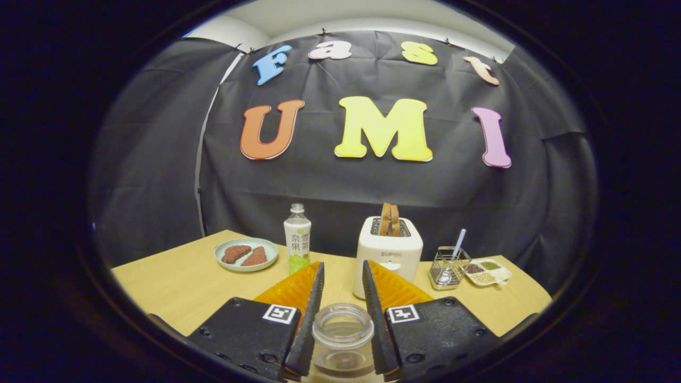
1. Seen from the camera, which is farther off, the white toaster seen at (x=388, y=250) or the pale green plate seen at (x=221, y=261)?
The pale green plate lies farther out.
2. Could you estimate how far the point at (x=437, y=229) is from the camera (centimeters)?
I'd estimate 53.2 cm.
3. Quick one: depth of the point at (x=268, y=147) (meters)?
The camera is 0.618 m from the point at (x=268, y=147).
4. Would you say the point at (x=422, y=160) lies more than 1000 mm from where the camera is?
No
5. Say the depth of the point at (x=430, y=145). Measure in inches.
21.0 in from the camera.
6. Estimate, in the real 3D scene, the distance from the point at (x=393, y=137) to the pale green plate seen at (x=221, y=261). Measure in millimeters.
That's roughly 713 mm.
